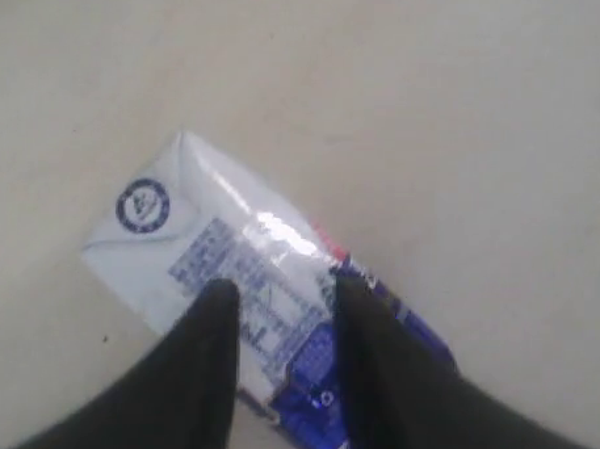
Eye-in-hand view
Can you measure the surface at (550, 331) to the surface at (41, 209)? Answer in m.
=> around 0.175 m
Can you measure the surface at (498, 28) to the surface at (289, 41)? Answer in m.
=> around 0.075 m
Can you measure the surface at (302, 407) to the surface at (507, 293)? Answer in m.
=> around 0.096 m
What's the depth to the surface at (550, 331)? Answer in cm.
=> around 22.4 cm
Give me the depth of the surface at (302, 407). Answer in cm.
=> around 16.1 cm
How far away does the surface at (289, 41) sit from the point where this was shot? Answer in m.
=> around 0.223 m
